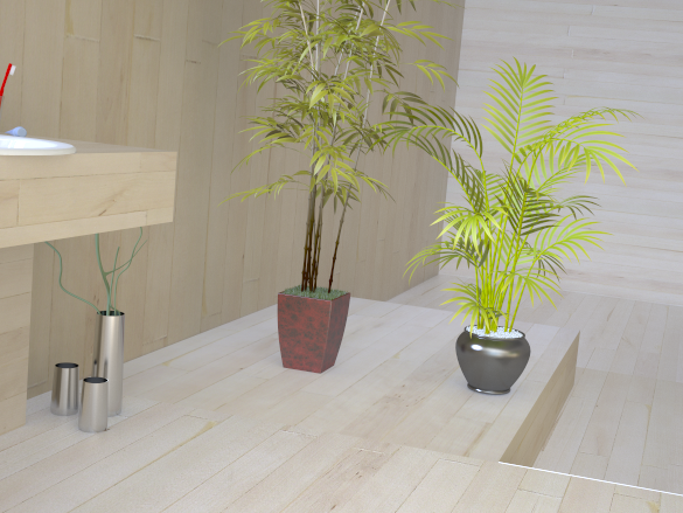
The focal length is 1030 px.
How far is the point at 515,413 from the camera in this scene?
331 centimetres

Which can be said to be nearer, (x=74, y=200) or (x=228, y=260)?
(x=74, y=200)

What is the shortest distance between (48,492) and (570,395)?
2.79 meters

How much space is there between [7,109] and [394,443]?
139 cm

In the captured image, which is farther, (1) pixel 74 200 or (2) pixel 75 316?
(2) pixel 75 316

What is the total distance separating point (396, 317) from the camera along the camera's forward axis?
4708 mm

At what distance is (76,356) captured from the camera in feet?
10.8

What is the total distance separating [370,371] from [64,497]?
1522 mm

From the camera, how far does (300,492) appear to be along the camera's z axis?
2496mm

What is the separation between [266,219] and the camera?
15.0 ft

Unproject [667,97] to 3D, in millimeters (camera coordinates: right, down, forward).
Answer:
(2300, -1122, 7166)

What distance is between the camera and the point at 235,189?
4.22 meters

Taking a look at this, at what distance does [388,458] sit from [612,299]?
4.90m

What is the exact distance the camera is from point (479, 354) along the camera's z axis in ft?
11.3

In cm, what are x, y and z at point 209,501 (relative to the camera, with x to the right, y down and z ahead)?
(-30, 56, 240)

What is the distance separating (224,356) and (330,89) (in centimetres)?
105

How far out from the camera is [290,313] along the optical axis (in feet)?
11.8

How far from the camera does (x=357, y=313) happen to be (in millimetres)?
4715

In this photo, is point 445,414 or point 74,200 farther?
point 445,414

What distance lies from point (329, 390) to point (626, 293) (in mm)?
4527

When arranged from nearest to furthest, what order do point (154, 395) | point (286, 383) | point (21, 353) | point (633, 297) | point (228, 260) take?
point (21, 353) < point (154, 395) < point (286, 383) < point (228, 260) < point (633, 297)

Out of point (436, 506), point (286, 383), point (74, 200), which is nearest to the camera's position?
point (74, 200)

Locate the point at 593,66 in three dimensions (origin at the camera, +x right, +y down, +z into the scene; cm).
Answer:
(181, -137, 731)
